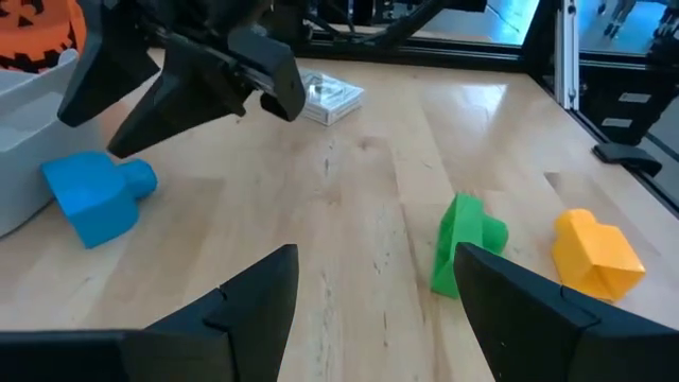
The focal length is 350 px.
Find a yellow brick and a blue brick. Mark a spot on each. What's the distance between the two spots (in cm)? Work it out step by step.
Yellow brick: at (596, 253), depth ≈ 20.5 cm
Blue brick: at (99, 196), depth ≈ 21.1 cm
Gap across the image ≈ 30.6 cm
Depth gap = 21.1 - 20.5 = 0.6 cm
Total distance = √(gap across the image² + depth gap²) = √(30.6² + 0.6²) = 30.6 cm
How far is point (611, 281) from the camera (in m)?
0.20
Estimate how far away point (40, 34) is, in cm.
29.1
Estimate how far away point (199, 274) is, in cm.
21.1
